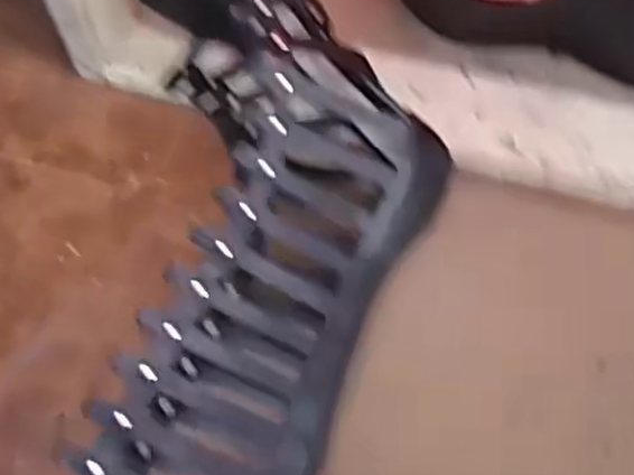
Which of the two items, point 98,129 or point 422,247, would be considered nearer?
point 422,247

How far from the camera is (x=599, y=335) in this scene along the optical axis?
0.452 metres

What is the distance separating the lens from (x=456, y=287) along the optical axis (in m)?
0.467

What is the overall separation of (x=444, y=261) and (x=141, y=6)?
285mm

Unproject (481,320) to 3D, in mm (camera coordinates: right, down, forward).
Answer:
(101, 51, 457)

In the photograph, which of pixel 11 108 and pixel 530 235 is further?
pixel 11 108

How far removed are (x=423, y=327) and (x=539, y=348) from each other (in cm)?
7.0

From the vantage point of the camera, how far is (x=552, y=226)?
0.485 meters

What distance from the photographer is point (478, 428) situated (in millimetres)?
428

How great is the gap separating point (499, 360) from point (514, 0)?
0.257m

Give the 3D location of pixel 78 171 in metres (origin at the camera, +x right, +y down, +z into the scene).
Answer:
(-0.164, -0.045, 0.517)

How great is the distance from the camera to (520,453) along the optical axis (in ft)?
1.385

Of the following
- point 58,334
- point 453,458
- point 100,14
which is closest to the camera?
point 453,458

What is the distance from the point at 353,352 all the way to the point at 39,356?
192 millimetres

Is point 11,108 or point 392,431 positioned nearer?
point 392,431

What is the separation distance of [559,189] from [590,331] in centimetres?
10.1

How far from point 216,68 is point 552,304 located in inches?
11.40

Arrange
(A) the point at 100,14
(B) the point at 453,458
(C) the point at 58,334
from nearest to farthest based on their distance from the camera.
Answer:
(B) the point at 453,458 < (C) the point at 58,334 < (A) the point at 100,14

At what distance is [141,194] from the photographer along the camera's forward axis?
517mm

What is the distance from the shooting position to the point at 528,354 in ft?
1.463

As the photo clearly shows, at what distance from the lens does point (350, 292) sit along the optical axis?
43.8 cm

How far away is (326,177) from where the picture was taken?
0.445 meters

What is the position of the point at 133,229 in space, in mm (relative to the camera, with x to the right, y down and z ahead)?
(-123, -6, 504)
